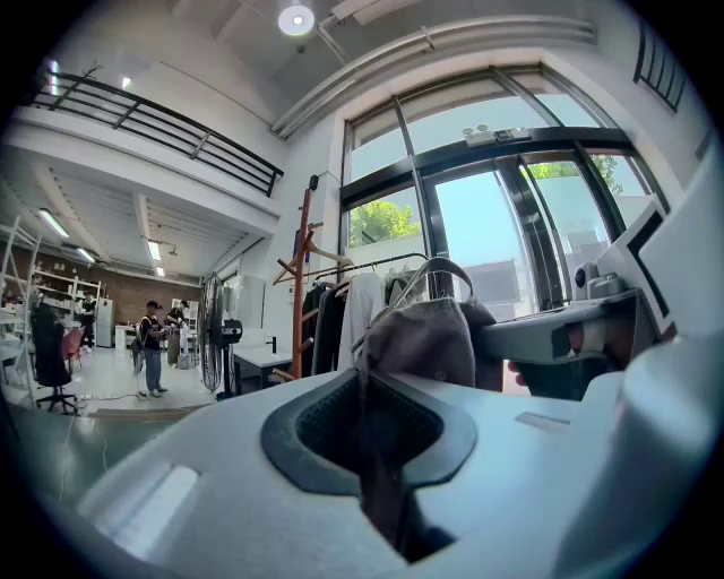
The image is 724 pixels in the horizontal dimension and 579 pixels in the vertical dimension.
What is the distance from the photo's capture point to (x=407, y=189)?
1.572 meters

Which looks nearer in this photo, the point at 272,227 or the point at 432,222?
the point at 432,222

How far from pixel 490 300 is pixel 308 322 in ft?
4.222

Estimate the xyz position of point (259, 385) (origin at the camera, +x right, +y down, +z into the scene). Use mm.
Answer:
(-965, 914, 1348)

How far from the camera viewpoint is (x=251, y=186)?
2097 millimetres

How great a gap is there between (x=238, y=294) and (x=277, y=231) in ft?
3.260

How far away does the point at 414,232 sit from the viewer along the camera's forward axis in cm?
146.5

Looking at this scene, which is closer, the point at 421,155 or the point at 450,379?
the point at 450,379

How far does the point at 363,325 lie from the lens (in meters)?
0.945

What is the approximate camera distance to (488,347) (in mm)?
133

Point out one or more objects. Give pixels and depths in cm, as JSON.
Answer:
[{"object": "tote bag", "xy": [422, 335], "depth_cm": 10.0}, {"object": "coat rack", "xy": [299, 291], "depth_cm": 60.9}]

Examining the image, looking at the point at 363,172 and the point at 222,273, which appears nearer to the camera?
the point at 363,172

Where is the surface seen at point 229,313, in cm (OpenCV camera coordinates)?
(-169.9, 32.2, 185.7)

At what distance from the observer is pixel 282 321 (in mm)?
1752

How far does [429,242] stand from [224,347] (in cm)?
165.2

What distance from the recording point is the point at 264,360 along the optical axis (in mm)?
1327

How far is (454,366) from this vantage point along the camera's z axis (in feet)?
0.315

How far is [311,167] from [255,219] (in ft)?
3.432
